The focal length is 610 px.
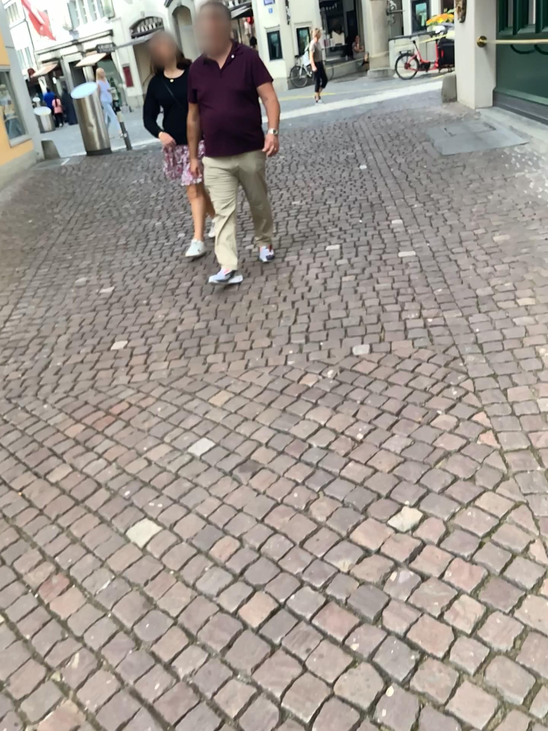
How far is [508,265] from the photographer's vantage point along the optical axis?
11.8 feet

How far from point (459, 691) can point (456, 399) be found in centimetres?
127

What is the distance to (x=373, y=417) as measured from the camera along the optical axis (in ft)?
8.25

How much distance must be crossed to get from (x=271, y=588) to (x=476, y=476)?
795 mm

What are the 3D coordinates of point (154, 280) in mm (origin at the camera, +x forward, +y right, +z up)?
(4613, -892, 584)

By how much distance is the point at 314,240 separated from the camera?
4609mm

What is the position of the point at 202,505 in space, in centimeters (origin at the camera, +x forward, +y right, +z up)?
(224, -26, -54)

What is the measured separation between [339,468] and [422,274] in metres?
1.89

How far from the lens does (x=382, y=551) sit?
1.88m

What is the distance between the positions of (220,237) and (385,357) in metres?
2.15

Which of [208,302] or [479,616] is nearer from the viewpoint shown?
[479,616]

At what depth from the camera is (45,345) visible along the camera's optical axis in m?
3.91

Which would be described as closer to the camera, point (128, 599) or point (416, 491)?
point (128, 599)

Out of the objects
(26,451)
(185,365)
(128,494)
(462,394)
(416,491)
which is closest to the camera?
(416,491)

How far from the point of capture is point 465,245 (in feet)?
13.3

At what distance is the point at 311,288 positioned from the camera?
12.7 ft

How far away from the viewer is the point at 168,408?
2.91 metres

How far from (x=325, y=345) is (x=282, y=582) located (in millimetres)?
1519

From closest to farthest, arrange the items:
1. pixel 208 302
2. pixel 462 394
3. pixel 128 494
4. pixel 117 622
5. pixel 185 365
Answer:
pixel 117 622 → pixel 128 494 → pixel 462 394 → pixel 185 365 → pixel 208 302

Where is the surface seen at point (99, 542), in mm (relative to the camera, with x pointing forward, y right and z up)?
(2182, -615, -658)

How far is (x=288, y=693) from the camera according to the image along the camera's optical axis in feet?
5.07

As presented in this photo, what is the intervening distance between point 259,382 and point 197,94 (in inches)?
92.5

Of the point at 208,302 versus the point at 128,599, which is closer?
the point at 128,599
